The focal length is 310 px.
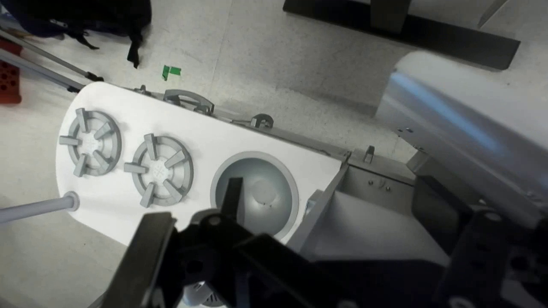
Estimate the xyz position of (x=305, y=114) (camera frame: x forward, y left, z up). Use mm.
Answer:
(996, -102, 126)

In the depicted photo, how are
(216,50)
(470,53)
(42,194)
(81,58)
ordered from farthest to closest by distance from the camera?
(42,194) > (81,58) > (216,50) > (470,53)

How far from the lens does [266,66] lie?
3.343 ft

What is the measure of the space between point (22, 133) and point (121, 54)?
2.056ft

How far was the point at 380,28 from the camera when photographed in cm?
88.9

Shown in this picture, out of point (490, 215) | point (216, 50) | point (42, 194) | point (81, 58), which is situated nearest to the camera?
point (490, 215)

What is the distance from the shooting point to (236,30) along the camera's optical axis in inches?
40.85

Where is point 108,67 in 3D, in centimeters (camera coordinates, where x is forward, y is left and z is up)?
(120.7, 63.4, 33.3)

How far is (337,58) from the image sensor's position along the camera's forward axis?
95.4 cm

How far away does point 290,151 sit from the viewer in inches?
21.15

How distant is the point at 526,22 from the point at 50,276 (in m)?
1.935

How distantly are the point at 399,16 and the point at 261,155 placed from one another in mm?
465

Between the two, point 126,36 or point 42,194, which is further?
point 42,194

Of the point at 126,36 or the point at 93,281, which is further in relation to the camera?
the point at 93,281

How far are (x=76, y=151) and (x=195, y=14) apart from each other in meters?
0.649

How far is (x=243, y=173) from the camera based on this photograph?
0.577 meters

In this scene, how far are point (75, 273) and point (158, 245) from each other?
1552 mm

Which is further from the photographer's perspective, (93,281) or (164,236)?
(93,281)

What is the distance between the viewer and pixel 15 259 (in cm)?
144.4

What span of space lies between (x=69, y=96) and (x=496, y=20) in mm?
1493

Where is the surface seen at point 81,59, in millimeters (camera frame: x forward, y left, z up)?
(1244, 758, 377)

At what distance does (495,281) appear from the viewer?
7.7 centimetres

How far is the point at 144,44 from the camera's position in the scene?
3.766 feet
